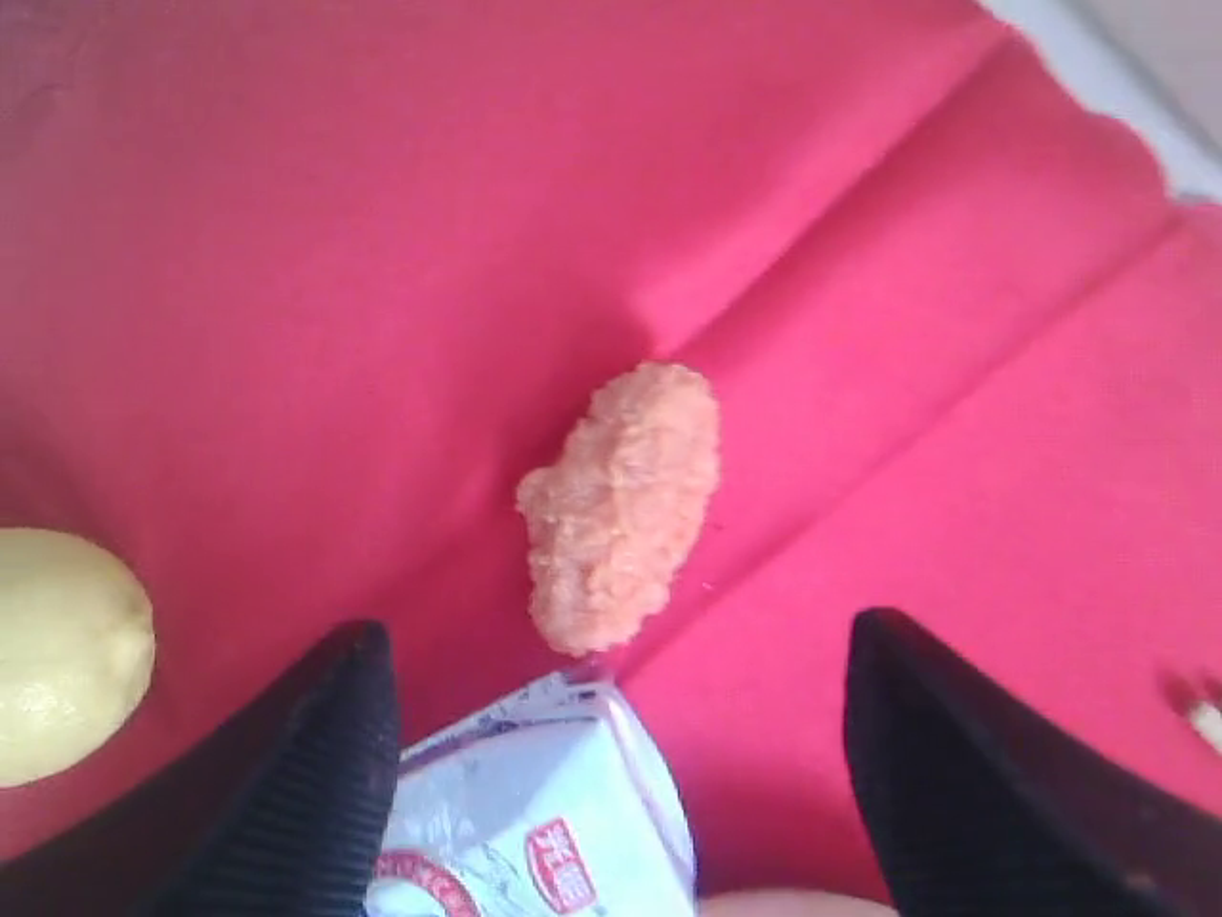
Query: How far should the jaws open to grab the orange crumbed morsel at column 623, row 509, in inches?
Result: That'd be about 1.6 inches.
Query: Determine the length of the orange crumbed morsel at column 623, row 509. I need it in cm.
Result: Maybe 7.2 centimeters.
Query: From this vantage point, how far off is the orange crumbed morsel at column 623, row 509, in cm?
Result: The orange crumbed morsel at column 623, row 509 sits about 21.4 centimeters away.
